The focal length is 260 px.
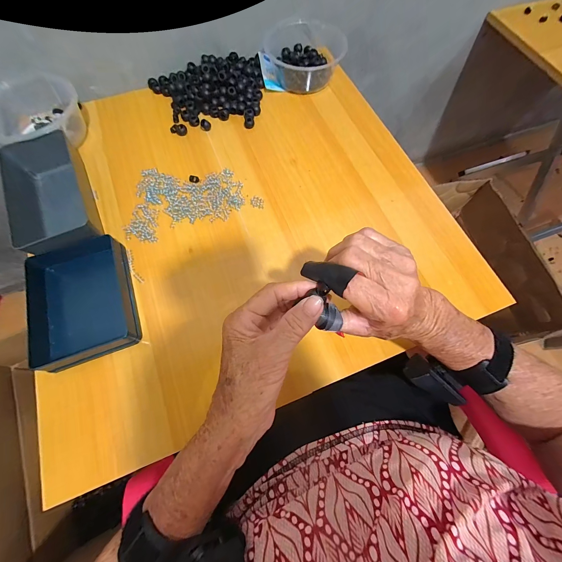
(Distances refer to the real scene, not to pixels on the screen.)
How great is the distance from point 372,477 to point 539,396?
0.179 meters

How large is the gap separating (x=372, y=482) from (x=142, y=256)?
14.47 inches

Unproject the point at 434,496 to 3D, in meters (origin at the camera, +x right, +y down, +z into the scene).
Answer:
(0.113, 0.158, 0.193)

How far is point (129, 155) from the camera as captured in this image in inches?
17.32

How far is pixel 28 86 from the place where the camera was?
0.436 metres

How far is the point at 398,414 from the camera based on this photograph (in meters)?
0.302

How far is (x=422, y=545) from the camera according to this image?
17.3 cm

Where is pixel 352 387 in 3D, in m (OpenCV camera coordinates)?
(0.085, 0.127, 0.313)

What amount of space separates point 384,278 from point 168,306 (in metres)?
0.267

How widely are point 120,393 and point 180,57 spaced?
22.44 inches

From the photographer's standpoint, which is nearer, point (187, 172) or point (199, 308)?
point (199, 308)

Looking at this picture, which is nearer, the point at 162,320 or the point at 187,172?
the point at 162,320

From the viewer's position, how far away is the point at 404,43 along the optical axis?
0.593 m

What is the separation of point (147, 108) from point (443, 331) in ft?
1.924

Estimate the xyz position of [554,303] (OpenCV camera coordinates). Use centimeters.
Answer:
(63.4, 5.2, 61.0)

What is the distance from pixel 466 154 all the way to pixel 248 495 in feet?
5.060

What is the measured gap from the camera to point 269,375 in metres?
0.187

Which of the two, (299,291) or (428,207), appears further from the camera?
(428,207)

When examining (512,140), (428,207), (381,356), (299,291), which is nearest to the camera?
(299,291)

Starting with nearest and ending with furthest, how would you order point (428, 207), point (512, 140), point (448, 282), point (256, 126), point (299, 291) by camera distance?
point (299, 291), point (448, 282), point (428, 207), point (256, 126), point (512, 140)

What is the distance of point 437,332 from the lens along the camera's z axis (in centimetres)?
25.0

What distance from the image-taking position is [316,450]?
257 mm

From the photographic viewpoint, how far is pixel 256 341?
0.203 meters
